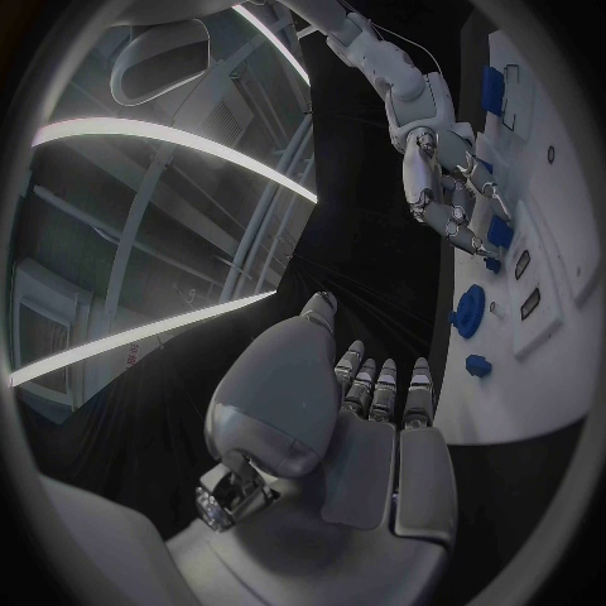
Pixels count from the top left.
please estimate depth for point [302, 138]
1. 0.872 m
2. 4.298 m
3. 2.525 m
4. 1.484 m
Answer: 3
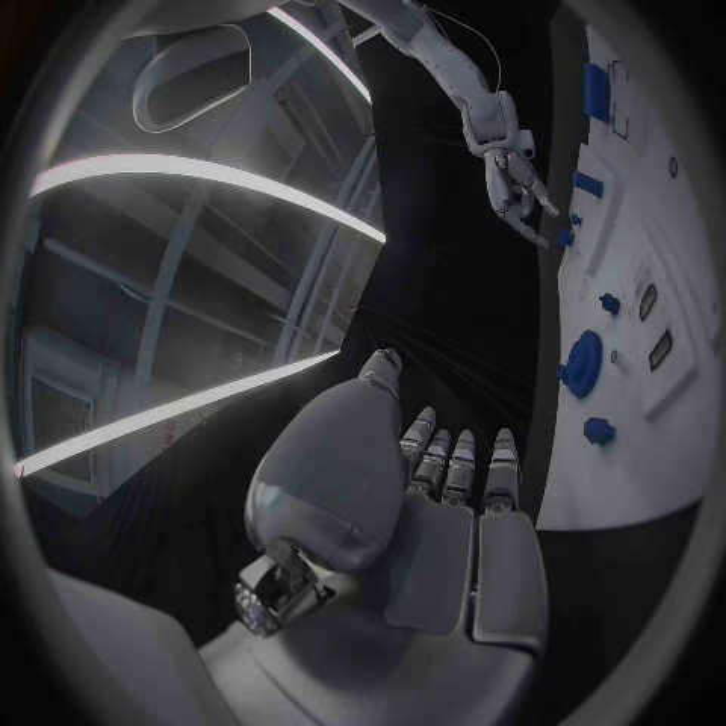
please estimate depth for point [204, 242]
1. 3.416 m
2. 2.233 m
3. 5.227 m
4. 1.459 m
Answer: 4
